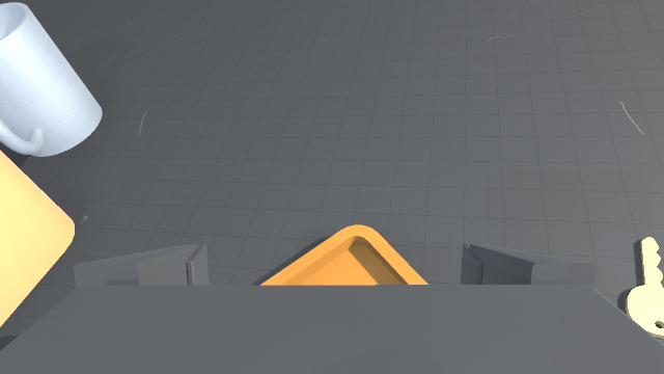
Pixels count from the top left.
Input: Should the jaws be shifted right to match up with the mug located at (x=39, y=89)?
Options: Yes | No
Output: No
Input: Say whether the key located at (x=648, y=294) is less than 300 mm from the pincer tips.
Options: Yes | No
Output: Yes
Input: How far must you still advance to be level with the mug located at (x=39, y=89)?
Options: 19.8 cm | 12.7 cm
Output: 19.8 cm
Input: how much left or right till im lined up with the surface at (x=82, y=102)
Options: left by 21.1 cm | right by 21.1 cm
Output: left by 21.1 cm
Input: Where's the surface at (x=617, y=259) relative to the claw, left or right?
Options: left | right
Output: right
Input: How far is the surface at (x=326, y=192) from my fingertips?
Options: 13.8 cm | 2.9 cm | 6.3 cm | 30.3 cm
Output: 13.8 cm
